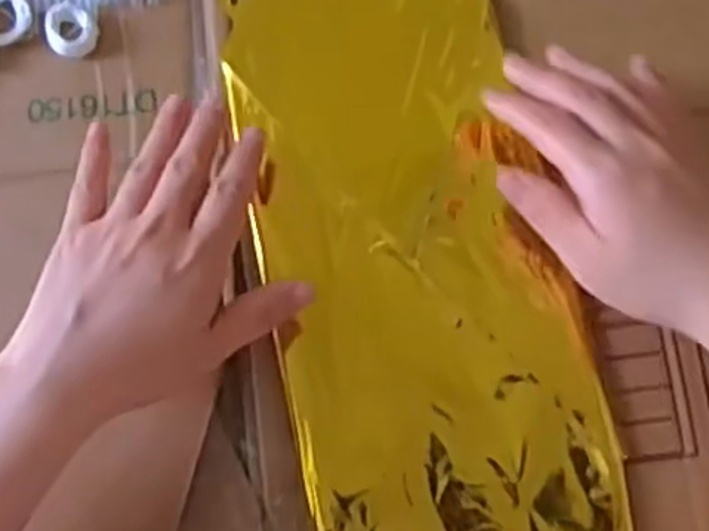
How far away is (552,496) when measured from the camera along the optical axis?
425 millimetres

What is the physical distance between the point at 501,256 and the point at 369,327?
0.069m

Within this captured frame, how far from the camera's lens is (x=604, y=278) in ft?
1.293

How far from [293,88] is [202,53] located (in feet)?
0.168

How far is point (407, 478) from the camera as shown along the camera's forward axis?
1.412 feet

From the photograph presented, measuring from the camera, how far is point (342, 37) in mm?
486

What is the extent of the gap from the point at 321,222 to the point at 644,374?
165mm

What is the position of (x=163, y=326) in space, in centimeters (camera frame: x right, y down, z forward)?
(-7.7, 2.4, 38.8)

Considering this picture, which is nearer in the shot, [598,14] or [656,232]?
[656,232]

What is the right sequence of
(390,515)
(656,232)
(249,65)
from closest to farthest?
(656,232)
(390,515)
(249,65)

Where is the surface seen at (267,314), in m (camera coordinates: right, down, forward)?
(-0.037, 0.021, 0.411)

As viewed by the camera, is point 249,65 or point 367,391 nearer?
point 367,391

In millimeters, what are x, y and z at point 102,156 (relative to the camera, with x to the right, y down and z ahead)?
(-113, -49, 436)

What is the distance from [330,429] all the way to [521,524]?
9.3cm

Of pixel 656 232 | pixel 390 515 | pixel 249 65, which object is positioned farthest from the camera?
pixel 249 65

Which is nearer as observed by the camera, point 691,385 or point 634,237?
point 634,237

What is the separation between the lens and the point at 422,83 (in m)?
0.477

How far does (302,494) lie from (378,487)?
34 millimetres

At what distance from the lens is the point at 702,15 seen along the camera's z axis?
492 millimetres

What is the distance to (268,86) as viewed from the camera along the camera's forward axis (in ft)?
1.572

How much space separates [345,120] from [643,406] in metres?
0.194

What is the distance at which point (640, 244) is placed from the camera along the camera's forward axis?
38.5 cm

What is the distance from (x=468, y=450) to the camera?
16.90 inches
